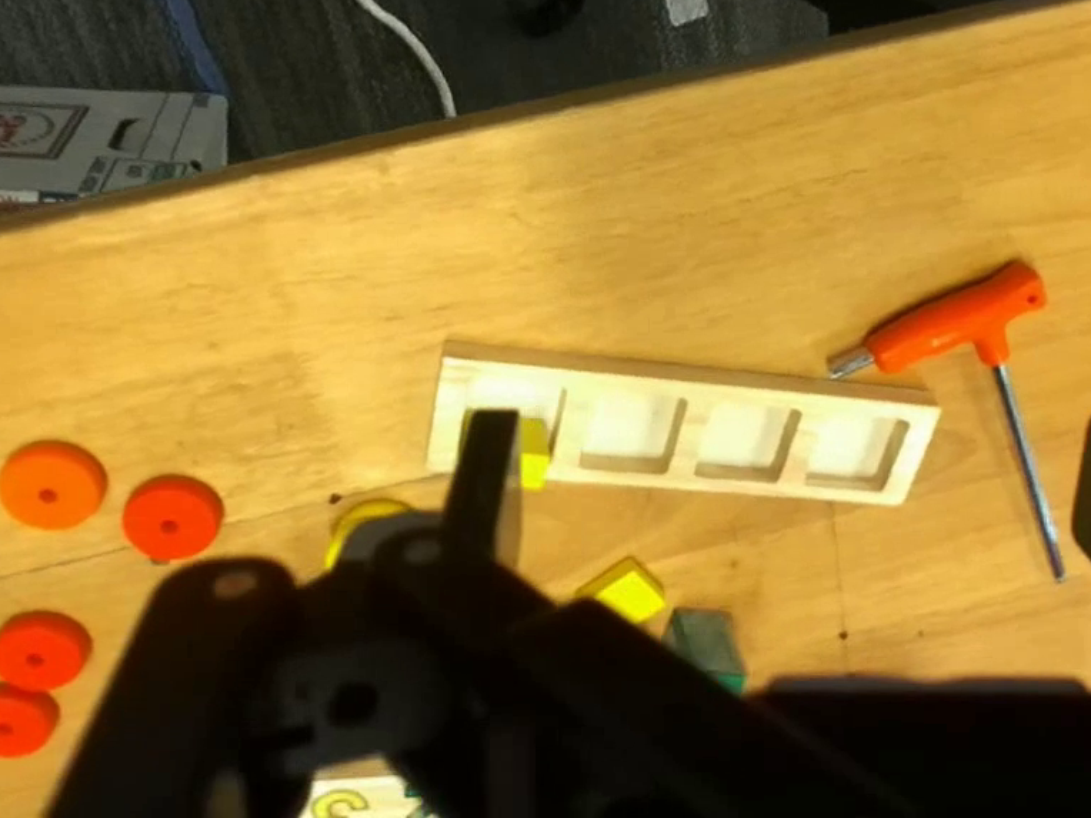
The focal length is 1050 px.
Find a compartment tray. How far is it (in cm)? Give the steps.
Location: (690, 434)
Edges: (435, 406), (926, 455)
Apparent size = √((926 − 435)² + (455 − 406)²) = 493 px
True size ≈ 21.5 cm
Depth = focal length × true size / apparent size = 1050 × 21.5 / 493 = 45.8 cm
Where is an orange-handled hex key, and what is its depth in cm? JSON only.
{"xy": [956, 320], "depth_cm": 42.9}
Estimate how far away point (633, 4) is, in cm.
124.6
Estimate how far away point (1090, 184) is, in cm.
42.4
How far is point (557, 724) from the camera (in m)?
0.087
